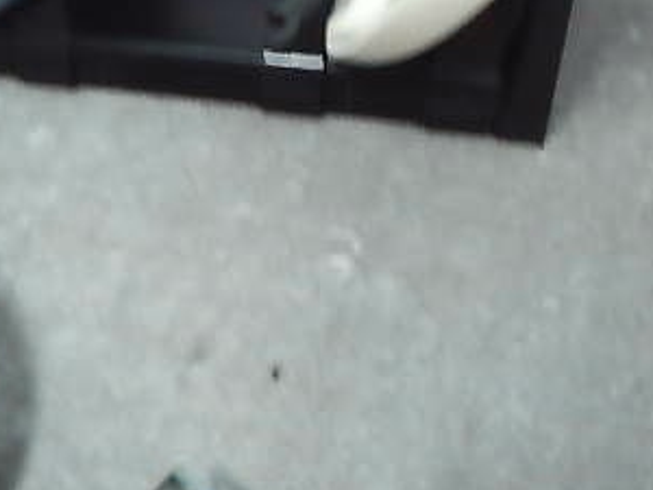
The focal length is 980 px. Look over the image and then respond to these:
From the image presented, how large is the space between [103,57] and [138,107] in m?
0.023

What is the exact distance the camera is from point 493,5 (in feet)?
1.103

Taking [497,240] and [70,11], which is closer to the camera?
[497,240]

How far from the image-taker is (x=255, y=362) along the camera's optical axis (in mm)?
291

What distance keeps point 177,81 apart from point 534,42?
0.426ft

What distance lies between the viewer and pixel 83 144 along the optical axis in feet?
1.182

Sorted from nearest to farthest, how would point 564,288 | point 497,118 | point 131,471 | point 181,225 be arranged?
point 131,471
point 564,288
point 181,225
point 497,118

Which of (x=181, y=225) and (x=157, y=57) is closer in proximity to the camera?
(x=181, y=225)

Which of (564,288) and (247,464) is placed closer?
(247,464)

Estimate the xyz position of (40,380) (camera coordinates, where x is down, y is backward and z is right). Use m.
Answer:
(0.041, -0.287, -0.086)

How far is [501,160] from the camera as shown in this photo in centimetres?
35.1

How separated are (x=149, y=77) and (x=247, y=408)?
0.154 m

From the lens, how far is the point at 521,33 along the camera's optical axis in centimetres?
33.3

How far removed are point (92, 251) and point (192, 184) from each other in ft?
0.148

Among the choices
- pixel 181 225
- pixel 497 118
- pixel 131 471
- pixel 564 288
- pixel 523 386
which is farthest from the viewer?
pixel 497 118

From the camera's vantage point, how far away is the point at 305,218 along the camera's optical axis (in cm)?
33.2

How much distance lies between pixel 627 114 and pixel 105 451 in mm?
219

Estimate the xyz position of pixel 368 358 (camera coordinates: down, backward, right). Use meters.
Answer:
(0.033, -0.292, 0.012)

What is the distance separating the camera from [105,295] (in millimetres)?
310

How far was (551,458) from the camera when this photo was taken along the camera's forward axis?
0.269 metres

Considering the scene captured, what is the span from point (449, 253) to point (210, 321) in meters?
0.080

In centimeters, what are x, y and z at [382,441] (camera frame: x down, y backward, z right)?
(5.4, -27.2, 1.5)

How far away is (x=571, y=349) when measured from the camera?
0.294 m
